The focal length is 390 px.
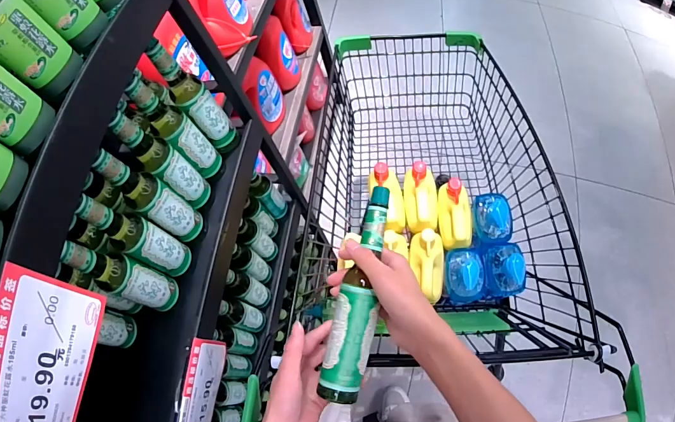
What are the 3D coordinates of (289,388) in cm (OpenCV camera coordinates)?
(-4.6, 18.0, 36.7)

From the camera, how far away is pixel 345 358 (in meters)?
0.40

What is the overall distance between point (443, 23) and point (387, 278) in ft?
6.97

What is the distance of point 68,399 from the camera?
233 mm

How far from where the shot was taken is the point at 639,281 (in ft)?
3.96

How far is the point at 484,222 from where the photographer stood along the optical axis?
2.669 feet

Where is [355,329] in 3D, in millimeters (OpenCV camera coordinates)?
(21, 123, 398)

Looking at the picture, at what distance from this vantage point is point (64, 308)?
0.24 meters

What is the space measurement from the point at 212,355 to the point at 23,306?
12.45 inches

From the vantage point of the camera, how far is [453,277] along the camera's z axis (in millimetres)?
757

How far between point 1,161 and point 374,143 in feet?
3.17

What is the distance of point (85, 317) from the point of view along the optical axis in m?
0.26

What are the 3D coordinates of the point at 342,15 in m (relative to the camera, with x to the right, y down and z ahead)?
(0.062, -1.175, 2.140)

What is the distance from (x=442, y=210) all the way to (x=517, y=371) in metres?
0.79

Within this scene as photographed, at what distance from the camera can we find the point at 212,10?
26.98 inches

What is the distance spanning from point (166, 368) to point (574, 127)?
1895mm

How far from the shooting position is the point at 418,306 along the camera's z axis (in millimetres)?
362
